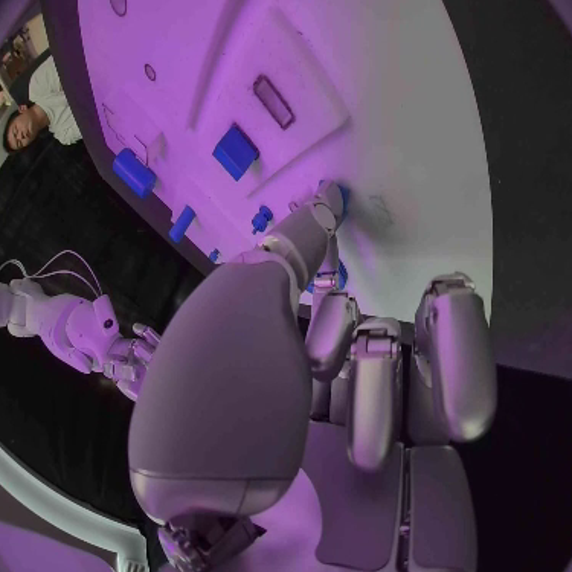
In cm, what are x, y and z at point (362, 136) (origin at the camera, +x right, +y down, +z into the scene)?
(3.9, -6.3, 9.3)

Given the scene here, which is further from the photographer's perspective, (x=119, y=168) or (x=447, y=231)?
(x=119, y=168)

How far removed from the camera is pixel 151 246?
3.654 ft

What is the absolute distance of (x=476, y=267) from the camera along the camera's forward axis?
0.335 feet

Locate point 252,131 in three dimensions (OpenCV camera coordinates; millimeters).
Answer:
(-21, -77, 114)

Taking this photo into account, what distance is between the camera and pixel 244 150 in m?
0.12

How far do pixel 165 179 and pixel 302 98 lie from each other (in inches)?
9.36

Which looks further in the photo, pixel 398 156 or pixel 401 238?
pixel 401 238

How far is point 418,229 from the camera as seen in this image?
0.11 m

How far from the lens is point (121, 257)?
1004 millimetres

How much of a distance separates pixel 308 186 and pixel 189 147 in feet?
0.40

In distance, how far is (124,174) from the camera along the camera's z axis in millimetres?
221

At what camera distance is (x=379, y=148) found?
0.306ft

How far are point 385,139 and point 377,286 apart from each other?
113 millimetres

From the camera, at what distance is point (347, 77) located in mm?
74

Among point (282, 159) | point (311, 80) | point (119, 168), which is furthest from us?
point (119, 168)

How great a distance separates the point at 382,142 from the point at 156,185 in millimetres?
316

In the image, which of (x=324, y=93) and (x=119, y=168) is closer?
(x=324, y=93)

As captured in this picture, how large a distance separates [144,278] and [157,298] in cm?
13.7

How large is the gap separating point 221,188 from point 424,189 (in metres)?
0.18

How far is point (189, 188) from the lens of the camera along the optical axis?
21.6cm

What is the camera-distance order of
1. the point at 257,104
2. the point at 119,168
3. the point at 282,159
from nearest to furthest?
the point at 257,104 < the point at 282,159 < the point at 119,168

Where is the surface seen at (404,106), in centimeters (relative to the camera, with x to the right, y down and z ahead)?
(5.3, -6.6, 7.0)
